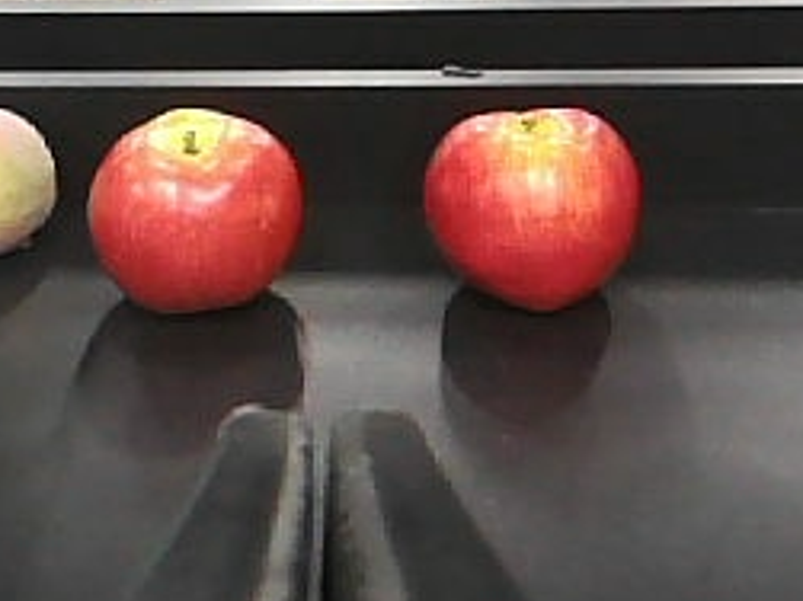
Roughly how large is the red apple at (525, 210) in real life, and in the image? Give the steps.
Real span ≈ 9.4 cm
Opposite edges: (427, 210), (638, 210)
Apparent span = 638 - 427 = 211 px
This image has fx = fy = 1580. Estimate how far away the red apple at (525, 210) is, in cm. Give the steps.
Distance from the camera = focal length × real span / apparent span = 1580 × 9.4 / 211 = 70.4 cm
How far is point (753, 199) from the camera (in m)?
0.822
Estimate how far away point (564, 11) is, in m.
0.903
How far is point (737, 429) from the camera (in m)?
0.630
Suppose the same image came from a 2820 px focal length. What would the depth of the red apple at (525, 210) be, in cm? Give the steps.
Distance from the camera = focal length × real span / apparent span = 2820 × 9.4 / 211 = 125.6 cm
